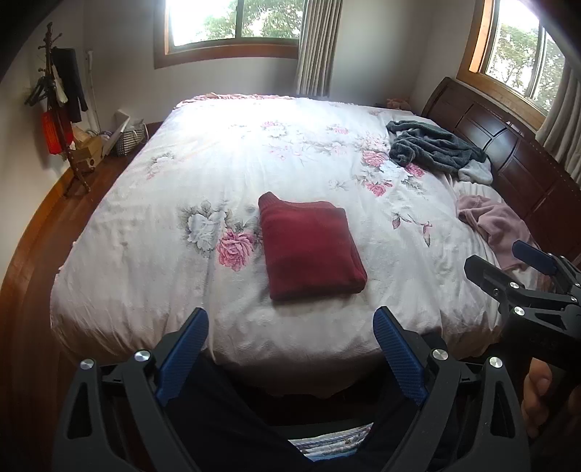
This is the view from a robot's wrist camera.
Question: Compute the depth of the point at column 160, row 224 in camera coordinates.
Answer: 0.571 meters

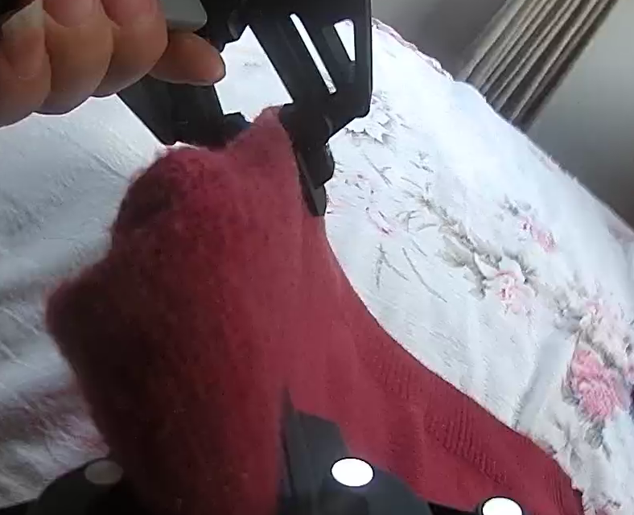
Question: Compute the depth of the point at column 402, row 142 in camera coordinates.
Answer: 0.736 meters

